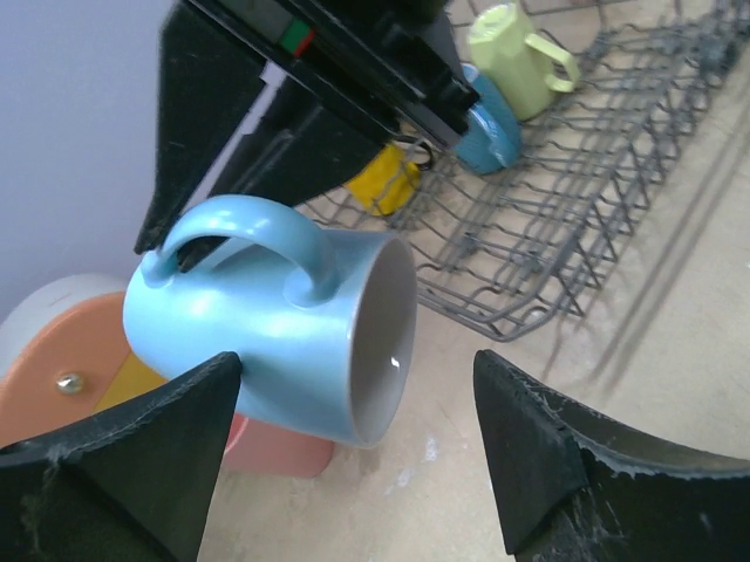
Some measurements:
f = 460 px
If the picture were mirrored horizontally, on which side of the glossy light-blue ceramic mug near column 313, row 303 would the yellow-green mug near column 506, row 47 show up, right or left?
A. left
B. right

A

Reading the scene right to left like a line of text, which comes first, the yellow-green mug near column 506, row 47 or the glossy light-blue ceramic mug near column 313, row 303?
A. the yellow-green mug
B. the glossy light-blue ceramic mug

A

